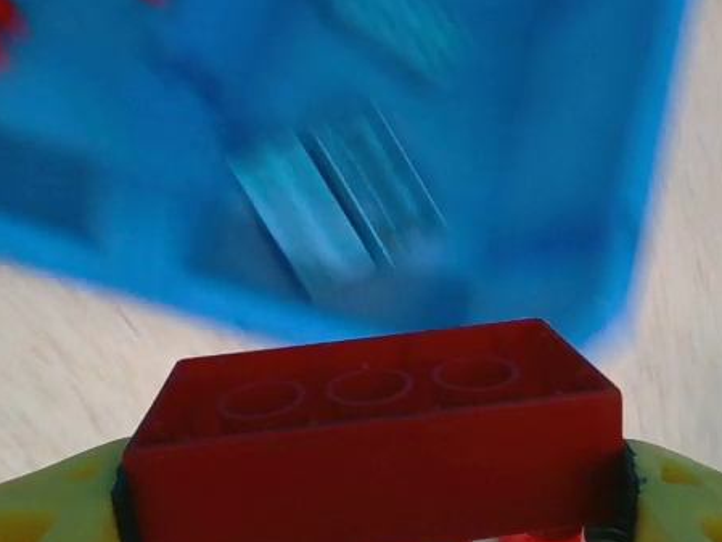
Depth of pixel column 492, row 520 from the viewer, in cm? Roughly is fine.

8 cm

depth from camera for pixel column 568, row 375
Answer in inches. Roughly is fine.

3 in

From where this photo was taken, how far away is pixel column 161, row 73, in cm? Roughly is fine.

28 cm

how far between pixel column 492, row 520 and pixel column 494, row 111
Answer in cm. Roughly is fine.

26 cm

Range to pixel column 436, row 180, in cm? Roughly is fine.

30 cm

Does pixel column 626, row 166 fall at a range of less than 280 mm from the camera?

yes

